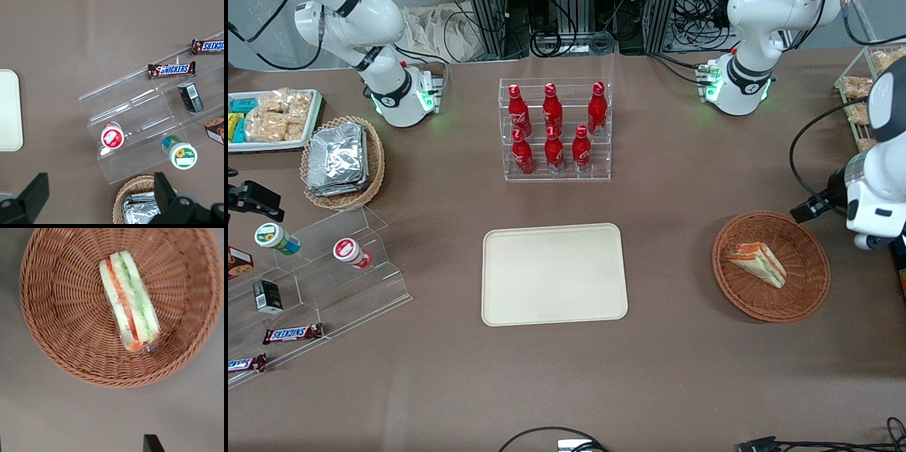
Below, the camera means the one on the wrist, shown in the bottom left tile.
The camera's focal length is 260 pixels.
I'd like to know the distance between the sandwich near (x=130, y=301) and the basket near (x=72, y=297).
12.6 centimeters
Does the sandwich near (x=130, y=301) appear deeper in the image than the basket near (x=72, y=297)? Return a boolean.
false
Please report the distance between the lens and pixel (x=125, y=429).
51.2 centimeters
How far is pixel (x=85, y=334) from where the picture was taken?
45.1 centimeters
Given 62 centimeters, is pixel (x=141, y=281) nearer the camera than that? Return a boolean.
true
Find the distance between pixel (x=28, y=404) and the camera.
52.2 centimeters
